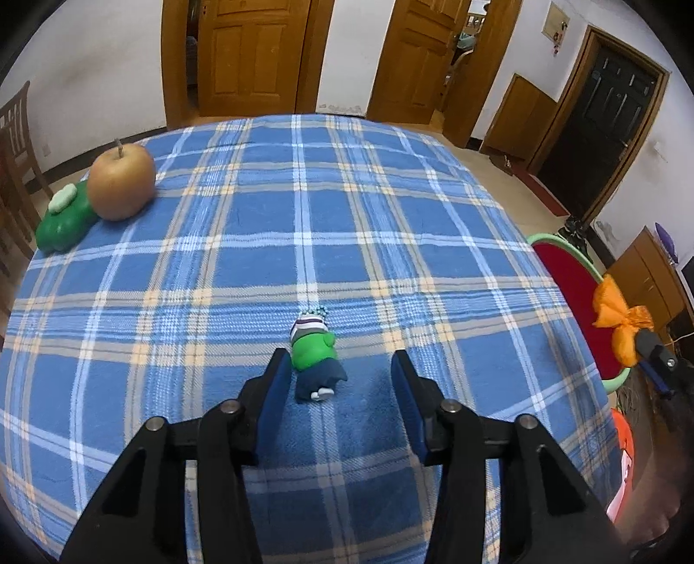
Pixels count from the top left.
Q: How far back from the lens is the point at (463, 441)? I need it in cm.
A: 6.0 centimeters.
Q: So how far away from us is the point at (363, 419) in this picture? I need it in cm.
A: 12.4 centimeters.
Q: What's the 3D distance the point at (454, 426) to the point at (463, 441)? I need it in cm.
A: 0.7 centimeters.
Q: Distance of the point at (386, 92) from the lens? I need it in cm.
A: 167.0 centimeters.
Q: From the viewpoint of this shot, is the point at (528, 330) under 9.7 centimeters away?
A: Nope.
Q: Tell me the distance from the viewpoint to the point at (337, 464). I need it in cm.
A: 10.8 centimeters.
